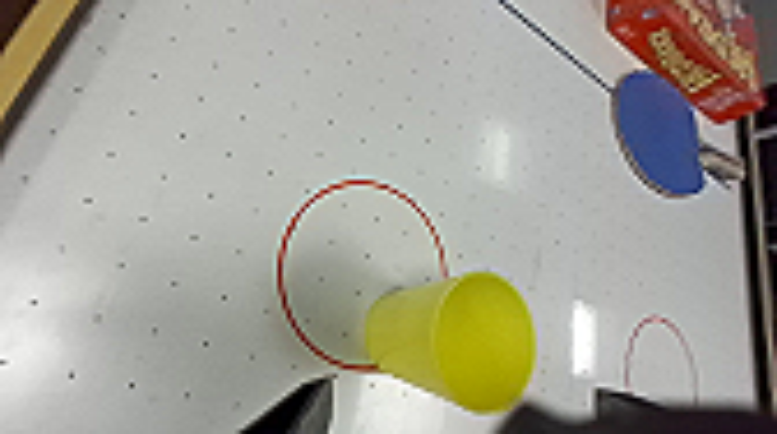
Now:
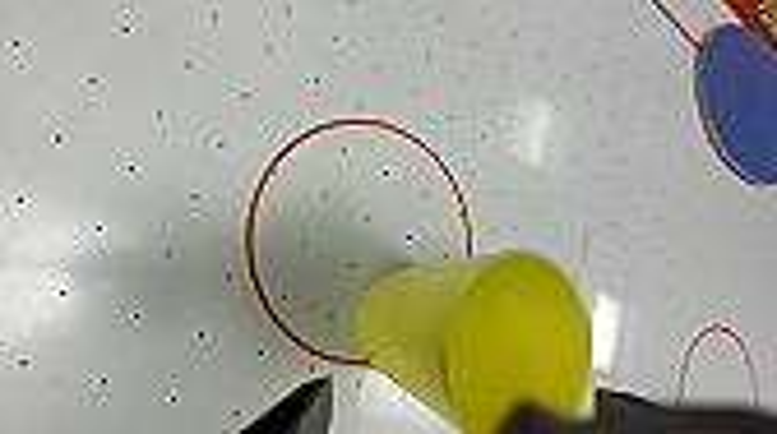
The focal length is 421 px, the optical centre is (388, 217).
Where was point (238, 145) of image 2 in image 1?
[267, 211]
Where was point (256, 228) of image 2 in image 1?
[285, 271]
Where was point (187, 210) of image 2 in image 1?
[233, 263]
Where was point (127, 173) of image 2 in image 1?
[190, 241]
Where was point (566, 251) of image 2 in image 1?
[521, 267]
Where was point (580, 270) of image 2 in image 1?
[535, 280]
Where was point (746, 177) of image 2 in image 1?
[662, 192]
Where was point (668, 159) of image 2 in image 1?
[597, 185]
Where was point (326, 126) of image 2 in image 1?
[328, 190]
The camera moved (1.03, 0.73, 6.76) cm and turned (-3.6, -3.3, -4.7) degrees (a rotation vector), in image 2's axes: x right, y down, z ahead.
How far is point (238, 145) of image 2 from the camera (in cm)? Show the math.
In image 1: (267, 211)
Lens distortion: small
Without the rotation = (267, 211) rotated by (3.6, 3.3, 4.7) degrees = (294, 176)
Disparity in x = 294 - 238 = 56 px
Pixels from centre = 294 - 388 = -94 px
Depth = (focal length * move right - pixels from centre * move ahead) / disparity = (421 * 1.03 - (-94) * 6.76) / 56 = (433.63 - (-635.44)) / 56 = 1069.07 / 56 = 19.1 cm
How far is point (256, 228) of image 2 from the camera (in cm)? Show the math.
In image 1: (285, 271)
Lens distortion: small
Without the rotation = (285, 271) rotated by (3.6, 3.3, 4.7) degrees = (308, 236)
Disparity in x = 308 - 256 = 52 px
Pixels from centre = 308 - 388 = -80 px
Depth = (focal length * move right - pixels from centre * move ahead) / disparity = (421 * 1.03 - (-80) * 6.76) / 52 = (433.63 - (-540.8)) / 52 = 974.43 / 52 = 18.7 cm
